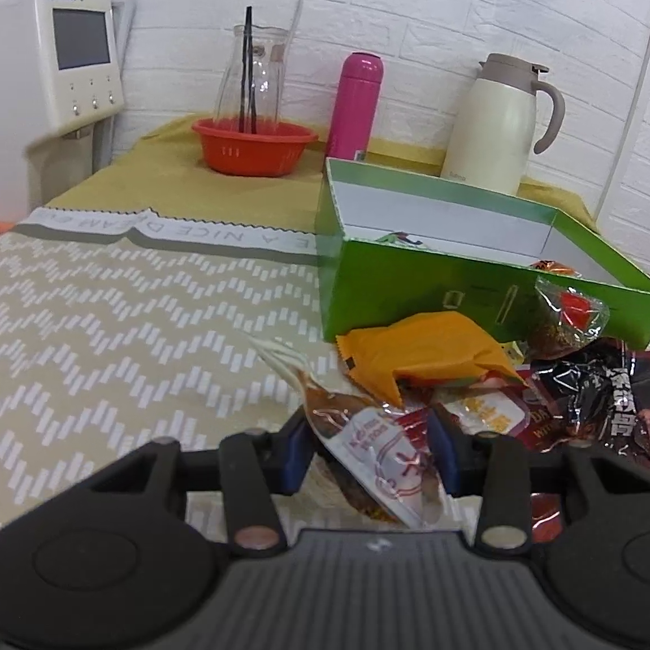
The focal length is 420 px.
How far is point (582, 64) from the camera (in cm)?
62.9
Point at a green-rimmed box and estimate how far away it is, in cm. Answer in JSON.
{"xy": [475, 274], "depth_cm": 24.4}
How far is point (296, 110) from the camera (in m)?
0.633
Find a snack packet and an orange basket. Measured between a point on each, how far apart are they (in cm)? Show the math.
Snack packet: pixel (433, 348), depth ≈ 21.0 cm
Orange basket: pixel (233, 152), depth ≈ 49.4 cm
Offset across the image ≈ 31.5 cm
Depth offset = 49.4 - 21.0 = 28.4 cm
Total distance = √(offset across the image² + depth offset²) = √(31.5² + 28.4²) = 42.4 cm
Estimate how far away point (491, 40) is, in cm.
60.0
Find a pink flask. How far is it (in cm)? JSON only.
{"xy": [362, 70], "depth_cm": 53.8}
